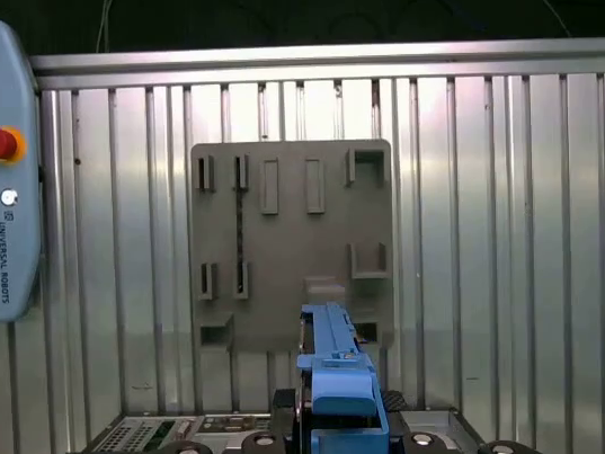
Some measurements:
Question: How far into the scene is the point at [123, 257], counting from the camera? No need to be exact.
Answer: 48 cm

Question: Please tell me the depth of the point at [37, 179] as seen from the camera. No need to be exact.
Answer: 44 cm

Question: Estimate how far from the lens the point at [264, 328] is. No need to be exact.
Answer: 47 cm

Question: What is the depth value of the point at [1, 100]? No need to be exact.
Answer: 43 cm

Question: how far apart the point at [123, 257] and the point at [59, 237]
No need to be exact.
Answer: 7 cm

Question: Range to the point at [135, 254]? No need to be exact.
Answer: 48 cm

